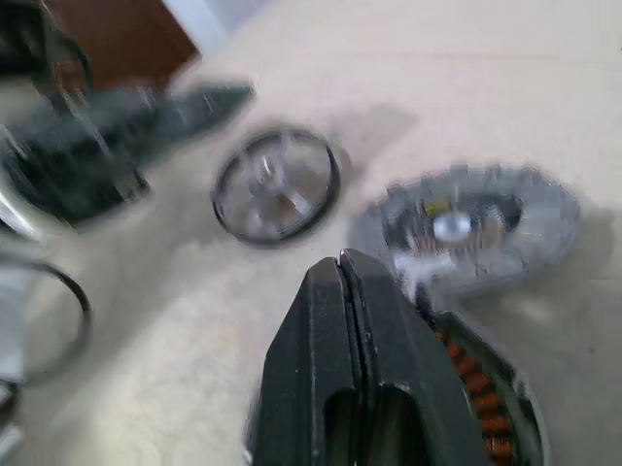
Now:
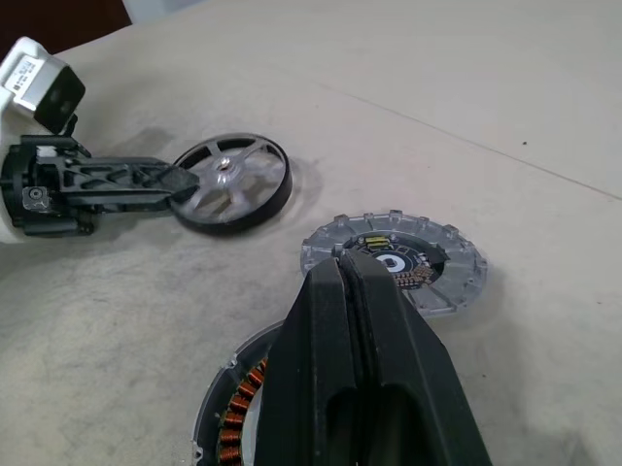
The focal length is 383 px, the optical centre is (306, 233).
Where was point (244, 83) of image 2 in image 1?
[290, 79]
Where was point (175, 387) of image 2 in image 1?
[245, 395]
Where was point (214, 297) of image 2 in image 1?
[275, 299]
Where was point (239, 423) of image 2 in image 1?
hidden
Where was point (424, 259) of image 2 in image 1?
[494, 215]
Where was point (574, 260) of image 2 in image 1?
out of view
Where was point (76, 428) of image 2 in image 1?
[166, 441]
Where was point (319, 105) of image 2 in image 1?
[365, 75]
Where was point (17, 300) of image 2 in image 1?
[119, 328]
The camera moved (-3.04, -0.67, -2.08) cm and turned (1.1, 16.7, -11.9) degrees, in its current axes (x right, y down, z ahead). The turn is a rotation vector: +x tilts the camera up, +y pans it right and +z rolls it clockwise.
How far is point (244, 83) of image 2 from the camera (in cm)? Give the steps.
Match in image 1: (290, 79)
Lens distortion: small
Corrected for the turn = (290, 79) rotated by (-1.1, -16.7, 11.9) degrees = (209, 69)
Parallax in x = 209 − 244 = -35 px
Pixels from centre = 209 − 306 = -97 px
Depth = (focal length × move right − pixels from centre × move ahead) ÷ parallax = (383 × (-3.04) − (-97) × (-2.08)) ÷ (-35) = (-1164.32 − 201.76) ÷ (-35) = -1366.08 ÷ (-35) = 39.0 cm
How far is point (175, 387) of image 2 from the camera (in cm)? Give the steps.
Match in image 1: (245, 395)
Lens distortion: small
Corrected for the turn = (245, 395) rotated by (-1.1, -16.7, 11.9) degrees = (82, 392)
Parallax in x = 82 − 175 = -93 px
Pixels from centre = 82 − 306 = -224 px
Depth = (focal length × move right − pixels from centre × move ahead) ÷ parallax = (383 × (-3.04) − (-224) × (-2.08)) ÷ (-93) = (-1164.32 − 465.92) ÷ (-93) = -1630.24 ÷ (-93) = 17.5 cm
